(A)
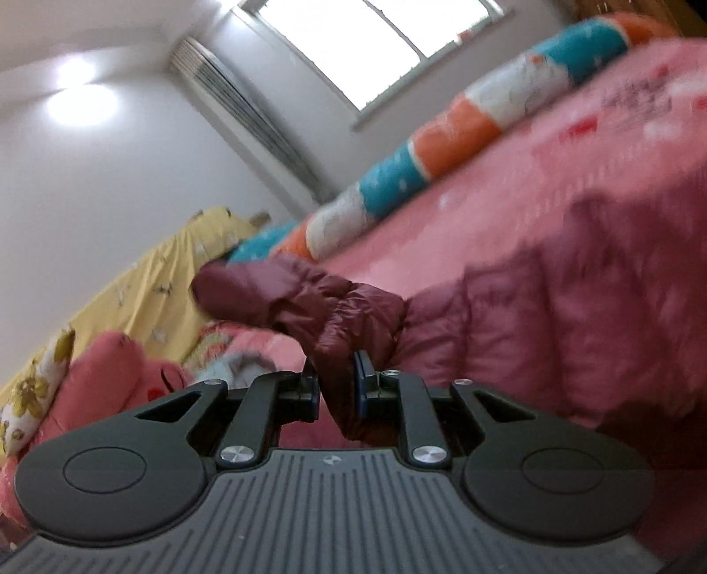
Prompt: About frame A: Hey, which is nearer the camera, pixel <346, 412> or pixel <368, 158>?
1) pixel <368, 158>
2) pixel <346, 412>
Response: 2) pixel <346, 412>

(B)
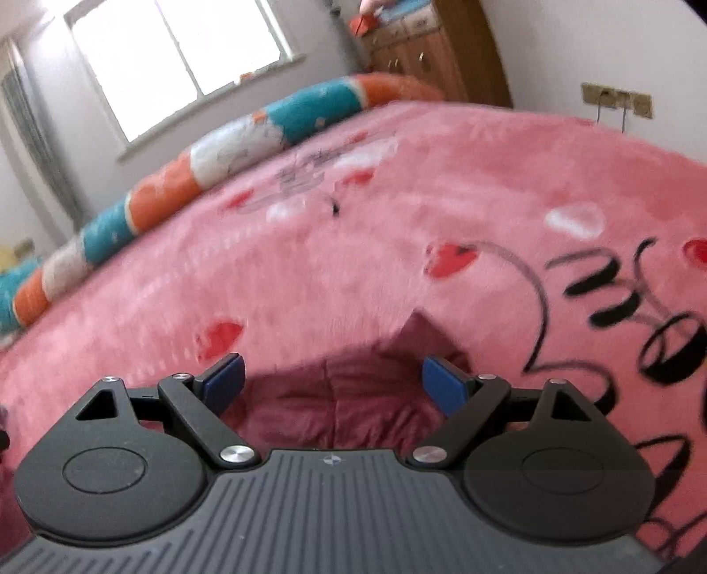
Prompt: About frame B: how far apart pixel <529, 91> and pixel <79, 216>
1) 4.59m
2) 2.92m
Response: 2) 2.92m

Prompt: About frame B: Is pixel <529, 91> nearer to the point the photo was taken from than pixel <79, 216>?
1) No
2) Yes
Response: 2) Yes

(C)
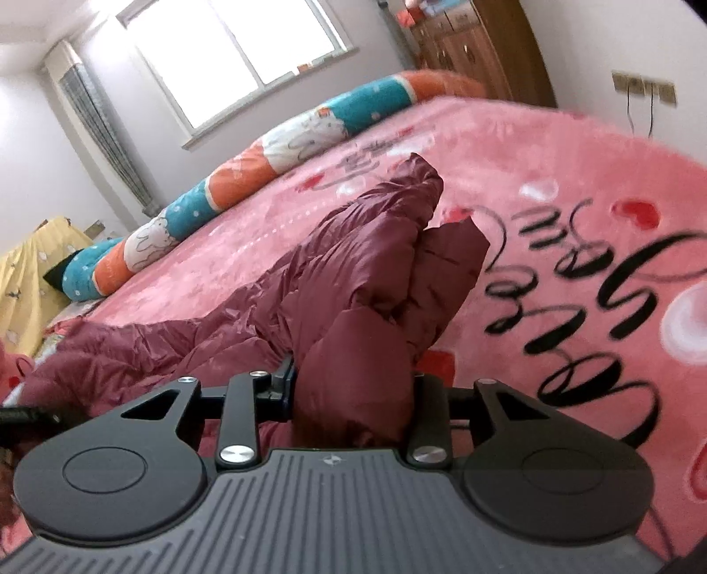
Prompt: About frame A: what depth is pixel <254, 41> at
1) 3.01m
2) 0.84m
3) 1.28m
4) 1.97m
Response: 4) 1.97m

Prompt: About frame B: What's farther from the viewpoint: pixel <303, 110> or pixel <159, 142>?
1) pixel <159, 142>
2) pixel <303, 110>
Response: 1) pixel <159, 142>

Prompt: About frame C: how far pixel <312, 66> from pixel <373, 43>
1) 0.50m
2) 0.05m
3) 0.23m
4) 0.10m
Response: 1) 0.50m

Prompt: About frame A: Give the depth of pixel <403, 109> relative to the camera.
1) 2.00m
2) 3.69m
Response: 1) 2.00m

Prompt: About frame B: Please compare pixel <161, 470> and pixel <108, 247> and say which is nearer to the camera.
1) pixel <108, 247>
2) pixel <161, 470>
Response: 2) pixel <161, 470>

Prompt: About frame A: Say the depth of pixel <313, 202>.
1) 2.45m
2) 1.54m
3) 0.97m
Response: 1) 2.45m

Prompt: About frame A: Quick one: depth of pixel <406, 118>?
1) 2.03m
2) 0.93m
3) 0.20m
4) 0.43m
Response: 1) 2.03m

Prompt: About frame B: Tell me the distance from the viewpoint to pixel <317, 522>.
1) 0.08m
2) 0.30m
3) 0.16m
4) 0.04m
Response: 4) 0.04m

